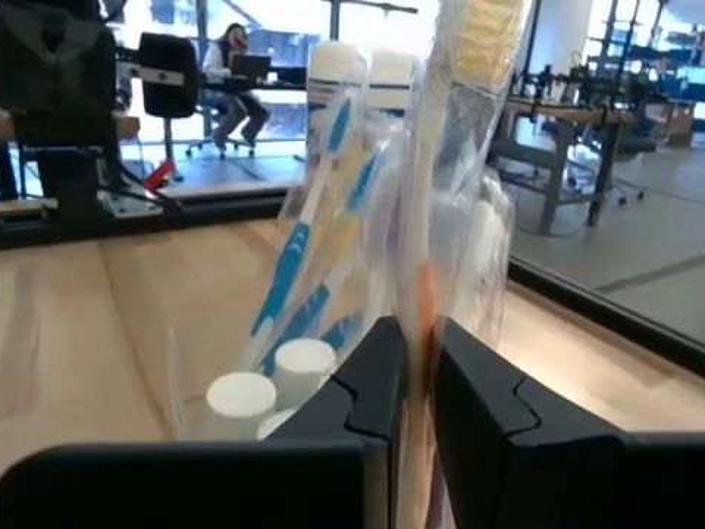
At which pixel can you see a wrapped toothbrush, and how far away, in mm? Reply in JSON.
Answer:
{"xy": [460, 88], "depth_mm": 93}

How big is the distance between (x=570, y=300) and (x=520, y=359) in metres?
0.108

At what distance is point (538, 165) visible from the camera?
316.6 cm

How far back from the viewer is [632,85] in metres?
3.679

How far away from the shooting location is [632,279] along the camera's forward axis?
2.543 m

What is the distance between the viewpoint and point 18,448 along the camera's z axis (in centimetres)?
25.5

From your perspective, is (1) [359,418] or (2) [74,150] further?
(2) [74,150]

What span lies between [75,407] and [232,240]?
27.9 cm

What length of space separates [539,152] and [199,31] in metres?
2.914

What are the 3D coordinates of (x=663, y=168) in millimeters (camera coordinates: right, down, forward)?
(2748, -850, 4056)

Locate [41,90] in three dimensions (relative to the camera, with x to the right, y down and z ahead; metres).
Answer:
(-0.206, -0.116, 0.324)

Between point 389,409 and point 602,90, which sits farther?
point 602,90

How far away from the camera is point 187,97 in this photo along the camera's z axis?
0.384 meters

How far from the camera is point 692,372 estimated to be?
1.160ft

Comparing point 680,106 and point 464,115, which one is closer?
point 464,115

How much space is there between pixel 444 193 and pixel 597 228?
3647 mm

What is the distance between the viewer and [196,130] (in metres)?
3.903

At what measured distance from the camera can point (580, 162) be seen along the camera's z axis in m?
3.517
